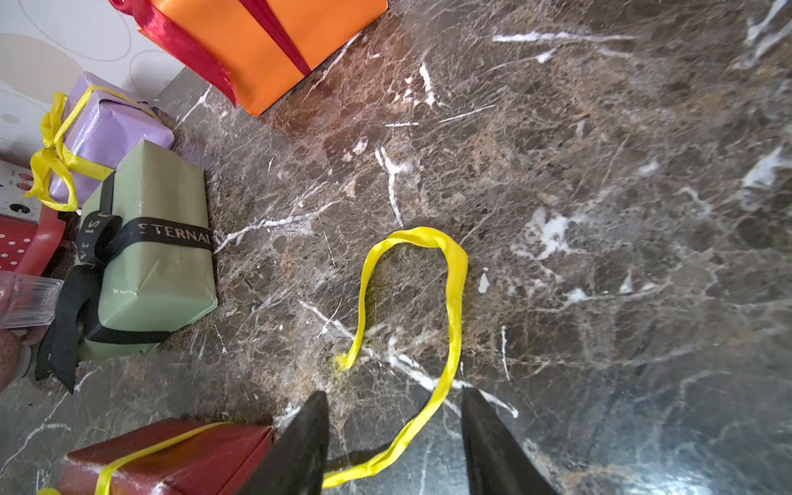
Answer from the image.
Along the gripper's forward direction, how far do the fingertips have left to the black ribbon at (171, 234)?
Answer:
about 6.9 inches
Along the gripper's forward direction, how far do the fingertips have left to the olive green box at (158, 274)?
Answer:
about 5.3 inches
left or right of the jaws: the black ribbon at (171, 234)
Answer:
left
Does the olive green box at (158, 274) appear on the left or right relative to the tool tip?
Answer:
left
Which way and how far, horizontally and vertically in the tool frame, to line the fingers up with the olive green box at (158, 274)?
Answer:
8.0 inches to the left and 1.5 inches down
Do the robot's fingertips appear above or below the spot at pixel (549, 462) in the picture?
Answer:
above
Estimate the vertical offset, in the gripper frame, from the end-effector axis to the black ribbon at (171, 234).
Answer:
0.8 inches down
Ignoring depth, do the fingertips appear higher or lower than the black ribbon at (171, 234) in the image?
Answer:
lower
